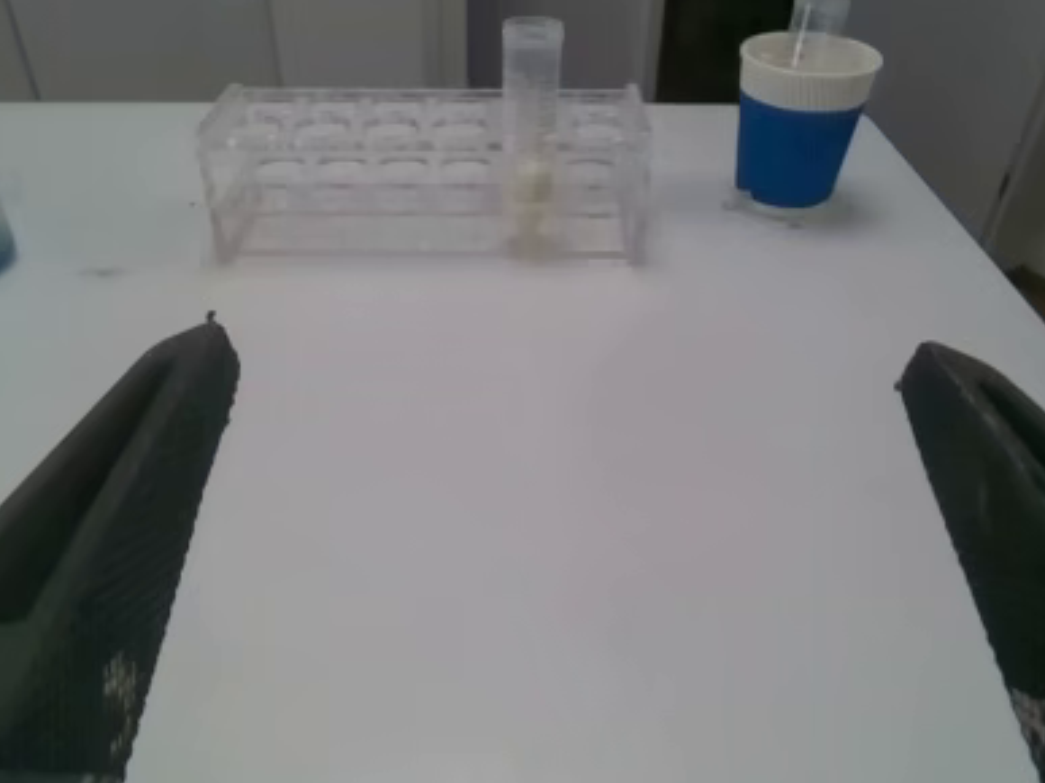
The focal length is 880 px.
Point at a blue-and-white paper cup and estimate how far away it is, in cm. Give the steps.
Position in the image: (806, 98)
Edges: (804, 205), (812, 38)
Span in the image = √((812 - 804)² + (205 - 38)²) = 167 px
Real span ≈ 9.4 cm
Depth = focal length × real span / span in the image = 880 × 9.4 / 167 = 49.5 cm
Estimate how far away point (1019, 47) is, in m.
1.41
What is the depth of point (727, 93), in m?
2.37
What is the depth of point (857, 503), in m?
0.34
